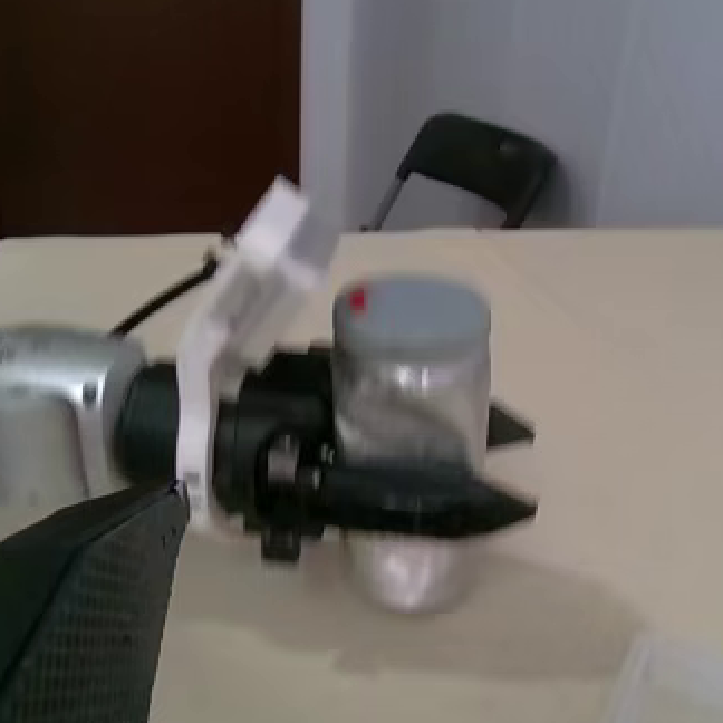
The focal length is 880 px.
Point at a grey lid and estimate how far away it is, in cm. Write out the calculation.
Location: (398, 313)
Edges: (333, 317), (489, 317)
Span in the image = 489 − 333 = 156 px
Physical span ≈ 5.1 cm
Depth = focal length × physical span ÷ span in the image = 880 × 5.1 ÷ 156 = 28.8 cm
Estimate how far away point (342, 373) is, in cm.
28.1
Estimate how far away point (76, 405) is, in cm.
27.5
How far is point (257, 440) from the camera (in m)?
0.278
